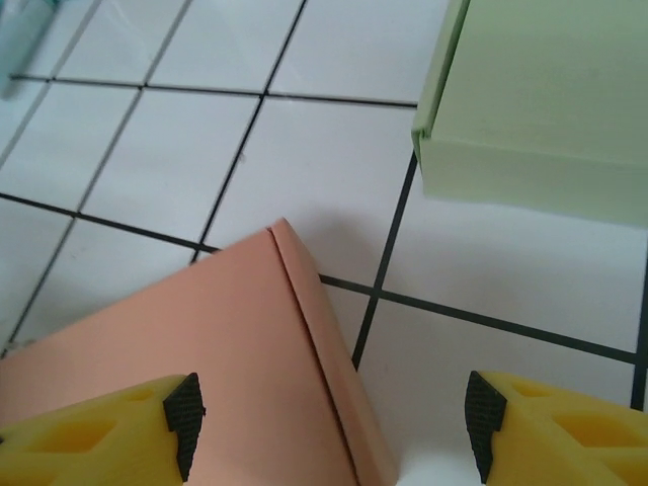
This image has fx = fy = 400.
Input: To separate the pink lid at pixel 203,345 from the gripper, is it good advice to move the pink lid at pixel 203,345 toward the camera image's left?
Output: yes
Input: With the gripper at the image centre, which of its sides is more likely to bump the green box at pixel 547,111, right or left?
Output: right
